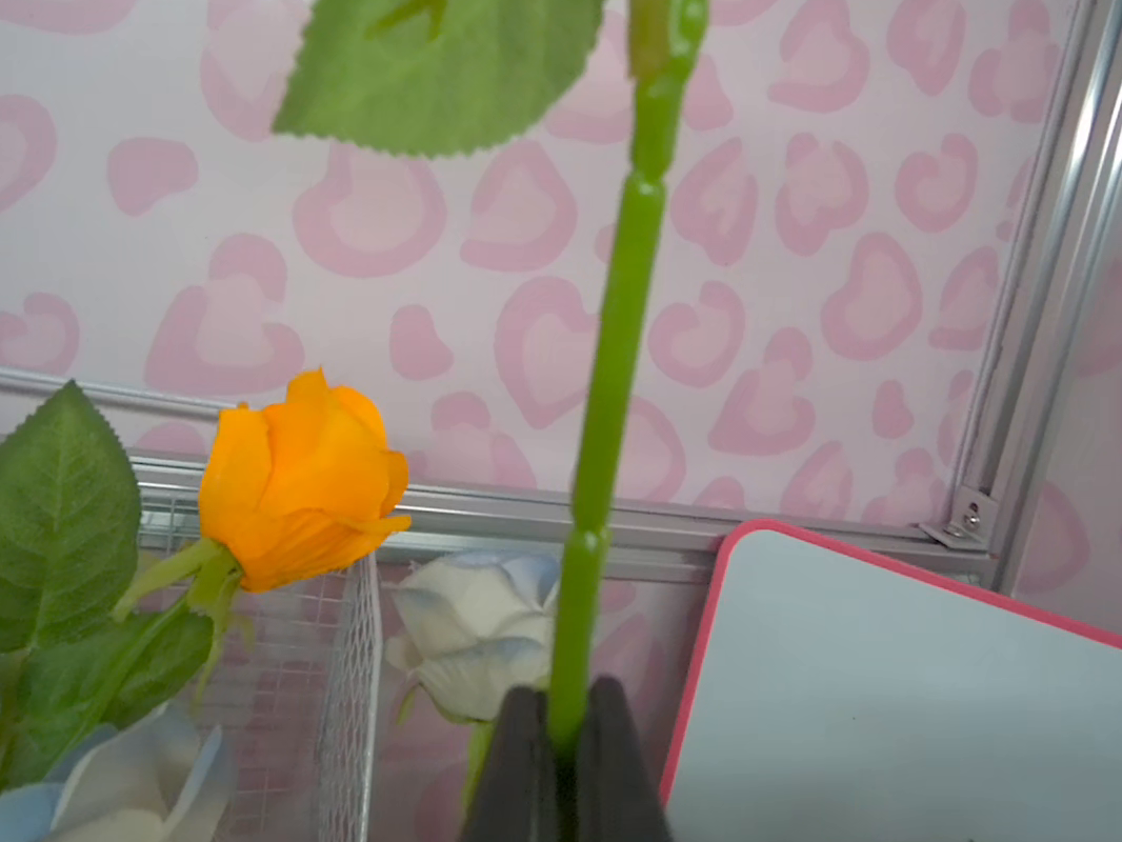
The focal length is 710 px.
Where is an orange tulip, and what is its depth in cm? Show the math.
Position in the image: (306, 476)
Opposite edges: (201, 528), (386, 441)
Apparent size = √((386 − 201)² + (528 − 441)²) = 204 px
Actual size ≈ 5.8 cm
Distance = focal length × actual size ÷ apparent size = 710 × 5.8 ÷ 204 = 20.2 cm
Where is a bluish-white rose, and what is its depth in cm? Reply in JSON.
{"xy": [475, 603], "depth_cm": 23.2}
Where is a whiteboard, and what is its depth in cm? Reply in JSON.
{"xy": [903, 718], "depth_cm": 35.0}
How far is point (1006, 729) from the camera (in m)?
0.340
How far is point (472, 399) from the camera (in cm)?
38.0
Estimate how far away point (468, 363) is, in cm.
37.7
